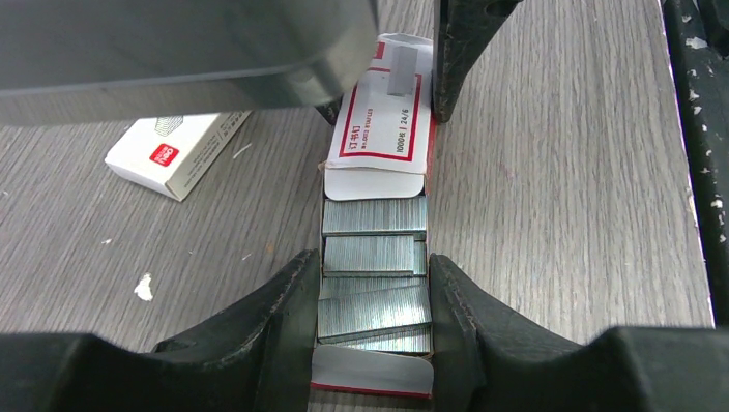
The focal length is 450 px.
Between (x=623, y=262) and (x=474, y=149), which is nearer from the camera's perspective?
(x=623, y=262)

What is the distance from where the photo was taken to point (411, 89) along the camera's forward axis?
17.1 cm

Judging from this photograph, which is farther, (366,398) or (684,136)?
(684,136)

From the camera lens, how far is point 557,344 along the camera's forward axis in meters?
0.073

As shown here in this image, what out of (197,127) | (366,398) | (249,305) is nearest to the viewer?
(249,305)

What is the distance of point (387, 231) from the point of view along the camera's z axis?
0.479 feet

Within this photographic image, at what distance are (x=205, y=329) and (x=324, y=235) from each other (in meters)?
0.070

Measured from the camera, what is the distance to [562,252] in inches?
6.02

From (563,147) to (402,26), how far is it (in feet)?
0.325

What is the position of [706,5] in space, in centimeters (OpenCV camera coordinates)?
(15.8, -9.2, 19.9)

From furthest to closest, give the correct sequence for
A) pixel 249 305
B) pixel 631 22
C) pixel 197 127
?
pixel 631 22 > pixel 197 127 > pixel 249 305

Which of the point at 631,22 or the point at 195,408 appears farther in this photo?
the point at 631,22

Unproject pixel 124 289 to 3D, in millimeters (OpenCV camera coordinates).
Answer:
(-85, 30, 161)

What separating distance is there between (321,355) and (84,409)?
102mm

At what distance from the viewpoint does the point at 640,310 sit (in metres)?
0.140

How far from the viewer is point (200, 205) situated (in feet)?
0.578

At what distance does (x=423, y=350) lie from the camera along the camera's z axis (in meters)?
0.131

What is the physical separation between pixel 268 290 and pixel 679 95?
189mm

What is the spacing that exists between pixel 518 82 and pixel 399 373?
0.134 m

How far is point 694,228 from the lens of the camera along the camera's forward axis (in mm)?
152

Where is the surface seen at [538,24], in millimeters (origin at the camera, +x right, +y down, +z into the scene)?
(84, -87, 211)

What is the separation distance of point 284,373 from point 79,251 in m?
0.126

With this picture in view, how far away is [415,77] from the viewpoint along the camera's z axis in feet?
0.573
